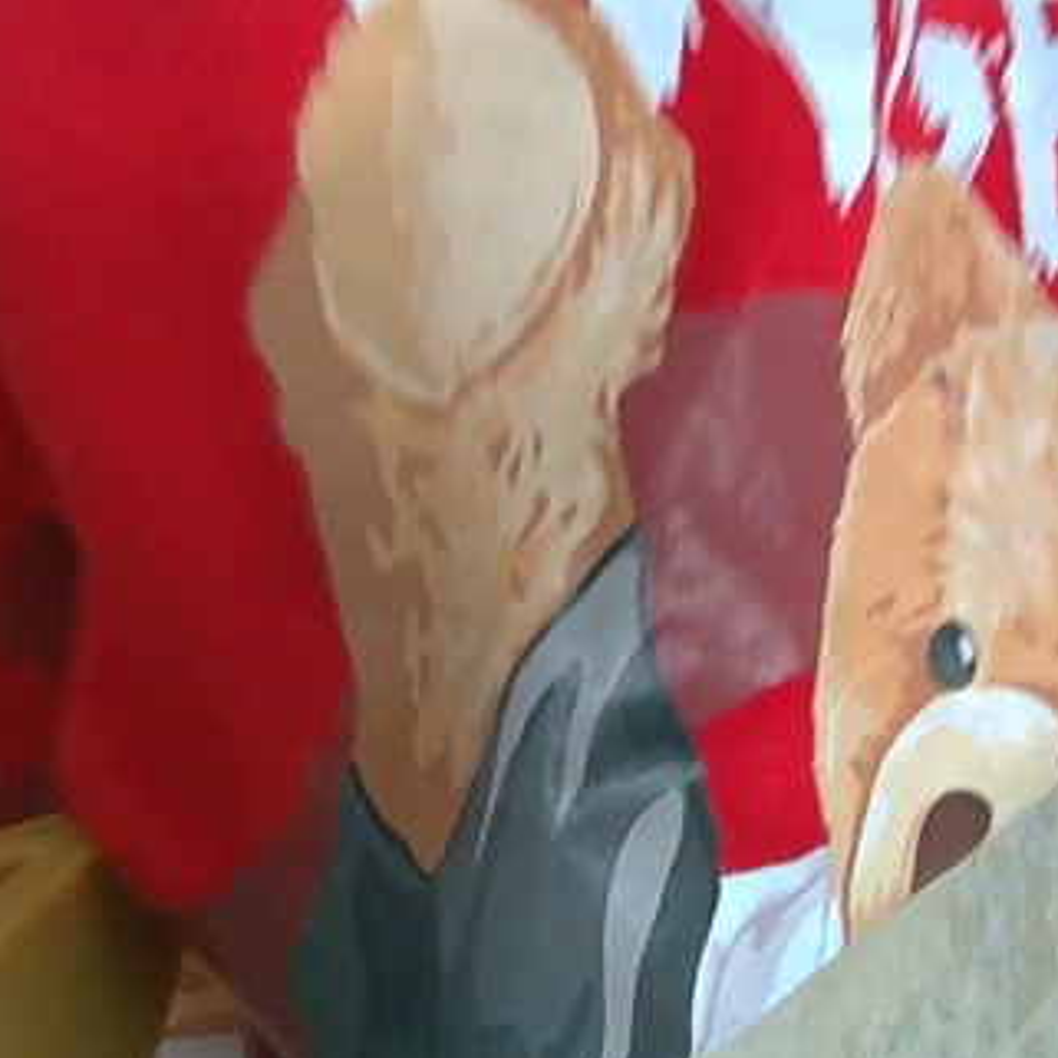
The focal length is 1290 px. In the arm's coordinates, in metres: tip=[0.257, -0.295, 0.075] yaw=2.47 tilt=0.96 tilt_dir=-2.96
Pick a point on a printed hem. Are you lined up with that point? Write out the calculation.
Printed hem: at (492, 921)
Going straight down, the gripper lands at: (483, 823)
Error right in the image ≈ 0.002 m
Error up in the image ≈ -0.009 m
Image right, in the arm's axes = (cos(yaw), sin(yaw)) = (cos(2.47), sin(2.47)) = (-0.783, 0.622)
Image up, in the arm's axes = (-sin(yaw), cos(yaw)) = (-0.622, -0.783)
Move = error right × image right + error up × image up = 0.002 × (-0.783, 0.622) + (-0.009) × (-0.622, -0.783) = (0.004, 0.008) m
Goal = tip + move = (0.257, -0.295) + (0.004, 0.008) = (0.261, -0.287) m
Length of the move = √(0.004² + 0.008²) = 0.009 m
Lined up (within 0.02 m)? 0.009 < 0.02, so yes
